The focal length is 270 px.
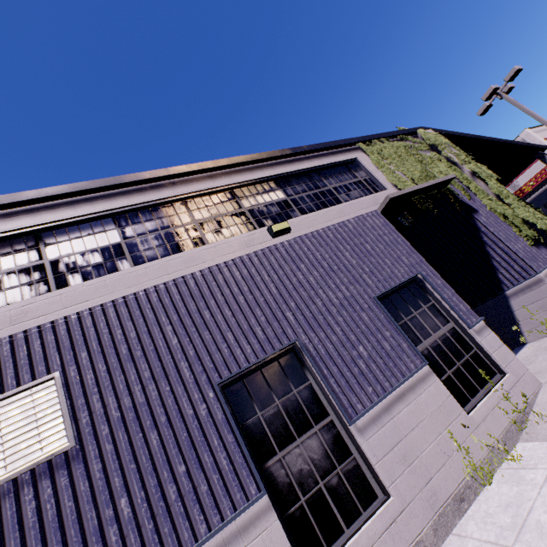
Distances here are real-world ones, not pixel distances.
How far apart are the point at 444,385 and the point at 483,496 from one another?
63.2 inches

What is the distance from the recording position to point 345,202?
7121mm

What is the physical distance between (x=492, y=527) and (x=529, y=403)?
8.88ft

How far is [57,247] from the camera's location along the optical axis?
193 inches

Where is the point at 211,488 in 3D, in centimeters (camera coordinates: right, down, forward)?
(-78, 271, 345)

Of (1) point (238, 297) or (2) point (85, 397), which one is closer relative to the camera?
(2) point (85, 397)

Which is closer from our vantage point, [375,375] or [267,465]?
[267,465]

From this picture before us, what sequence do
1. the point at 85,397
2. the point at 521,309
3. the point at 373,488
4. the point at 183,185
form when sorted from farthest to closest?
the point at 521,309 > the point at 183,185 > the point at 373,488 > the point at 85,397

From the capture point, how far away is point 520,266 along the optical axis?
754 cm

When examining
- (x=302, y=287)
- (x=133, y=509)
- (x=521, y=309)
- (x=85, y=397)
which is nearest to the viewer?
(x=133, y=509)

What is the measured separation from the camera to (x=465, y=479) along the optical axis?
4.13m

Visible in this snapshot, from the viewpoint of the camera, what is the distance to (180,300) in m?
4.71

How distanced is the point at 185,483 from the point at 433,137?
474 inches

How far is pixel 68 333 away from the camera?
160 inches

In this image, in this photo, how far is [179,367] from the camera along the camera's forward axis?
13.6 ft

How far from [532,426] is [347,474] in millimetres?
3456

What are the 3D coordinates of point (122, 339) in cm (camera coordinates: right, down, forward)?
(-230, 101, 417)

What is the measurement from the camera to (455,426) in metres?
4.54

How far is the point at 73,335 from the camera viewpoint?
160 inches

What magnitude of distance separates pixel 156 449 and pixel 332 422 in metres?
2.56

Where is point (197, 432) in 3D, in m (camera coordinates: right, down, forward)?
(-1.03, 2.17, 3.74)

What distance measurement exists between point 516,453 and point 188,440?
5.14 meters

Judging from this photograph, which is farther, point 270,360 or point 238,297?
point 238,297
